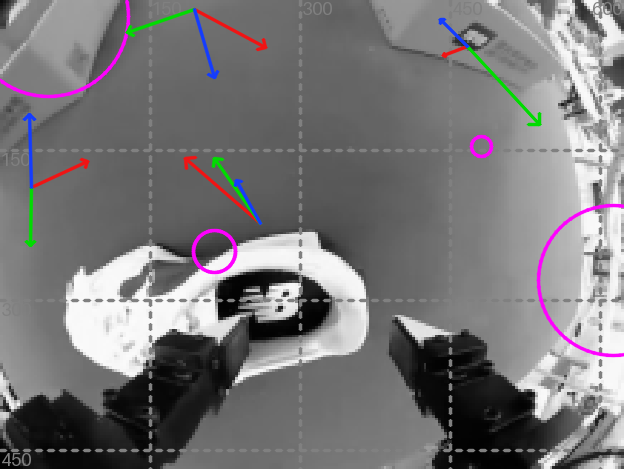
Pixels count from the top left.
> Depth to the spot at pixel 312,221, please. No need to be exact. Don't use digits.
Twenty-three centimetres.
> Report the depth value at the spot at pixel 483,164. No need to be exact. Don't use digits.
Twenty-seven centimetres.
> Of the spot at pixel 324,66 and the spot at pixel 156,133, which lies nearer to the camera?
The spot at pixel 156,133.
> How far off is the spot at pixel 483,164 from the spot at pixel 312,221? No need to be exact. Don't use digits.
Twenty-six centimetres.
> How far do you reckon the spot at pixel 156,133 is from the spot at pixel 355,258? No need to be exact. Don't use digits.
Twenty-four centimetres.
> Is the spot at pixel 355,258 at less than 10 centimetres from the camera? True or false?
False.
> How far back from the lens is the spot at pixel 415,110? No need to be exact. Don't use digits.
Twenty-four centimetres.
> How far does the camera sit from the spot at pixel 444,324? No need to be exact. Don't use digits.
Twenty-six centimetres.
